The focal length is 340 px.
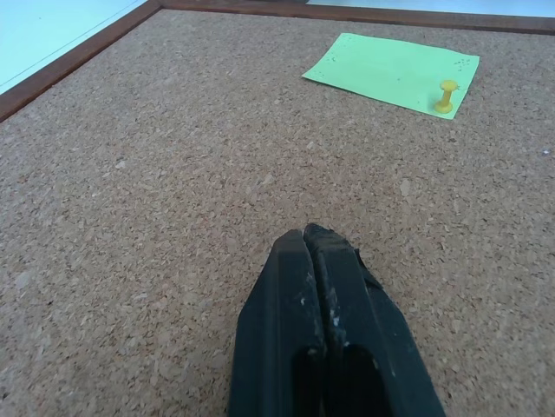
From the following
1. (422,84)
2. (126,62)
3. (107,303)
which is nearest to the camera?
(107,303)

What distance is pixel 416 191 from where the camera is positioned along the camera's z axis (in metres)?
0.120

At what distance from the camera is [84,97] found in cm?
17.9

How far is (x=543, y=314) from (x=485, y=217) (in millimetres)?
33

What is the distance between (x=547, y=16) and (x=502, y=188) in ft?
0.582

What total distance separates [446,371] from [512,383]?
0.015 m

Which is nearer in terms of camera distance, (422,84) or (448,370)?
(448,370)

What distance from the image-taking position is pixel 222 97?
0.552ft

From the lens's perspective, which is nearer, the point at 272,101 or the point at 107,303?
the point at 107,303

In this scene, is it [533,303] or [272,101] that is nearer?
[533,303]

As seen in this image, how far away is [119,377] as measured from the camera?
8.8 cm

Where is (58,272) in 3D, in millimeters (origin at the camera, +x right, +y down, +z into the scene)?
(-71, 20, 110)

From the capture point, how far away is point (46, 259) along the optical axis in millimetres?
113

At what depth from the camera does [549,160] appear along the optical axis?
125mm

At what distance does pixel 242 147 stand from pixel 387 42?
0.118 meters

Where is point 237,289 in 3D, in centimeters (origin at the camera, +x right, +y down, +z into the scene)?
(-1.2, 2.4, 10.1)

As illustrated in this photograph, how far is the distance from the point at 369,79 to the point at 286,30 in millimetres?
78

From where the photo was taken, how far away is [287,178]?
0.129m

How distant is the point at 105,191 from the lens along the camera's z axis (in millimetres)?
132

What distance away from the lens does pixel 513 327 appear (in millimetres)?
88

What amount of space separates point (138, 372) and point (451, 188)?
0.376 ft

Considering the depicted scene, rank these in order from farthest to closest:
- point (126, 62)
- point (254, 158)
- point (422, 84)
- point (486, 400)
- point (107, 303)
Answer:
point (126, 62) > point (422, 84) > point (254, 158) > point (107, 303) > point (486, 400)

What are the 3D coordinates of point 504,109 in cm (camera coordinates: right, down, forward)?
(9.9, -4.4, 14.7)
